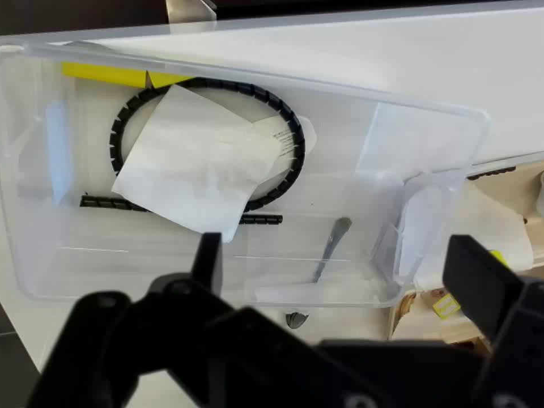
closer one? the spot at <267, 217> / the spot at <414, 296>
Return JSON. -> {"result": "spot at <267, 217>"}
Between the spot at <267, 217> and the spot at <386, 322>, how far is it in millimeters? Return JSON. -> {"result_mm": 274}
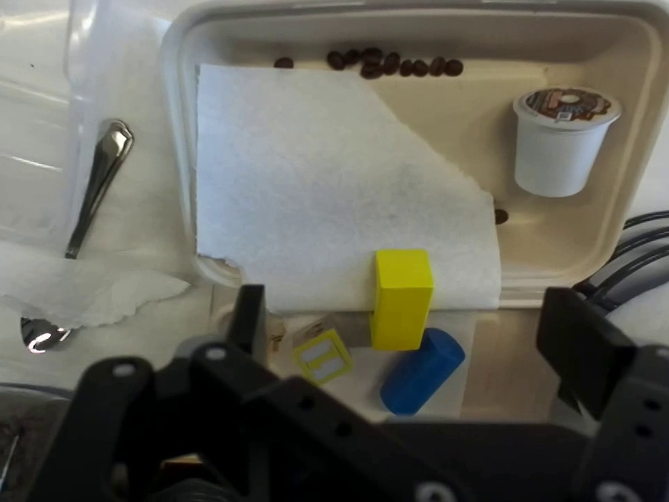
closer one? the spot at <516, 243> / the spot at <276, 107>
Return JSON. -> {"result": "spot at <276, 107>"}
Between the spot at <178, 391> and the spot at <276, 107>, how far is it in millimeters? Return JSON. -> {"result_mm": 198}
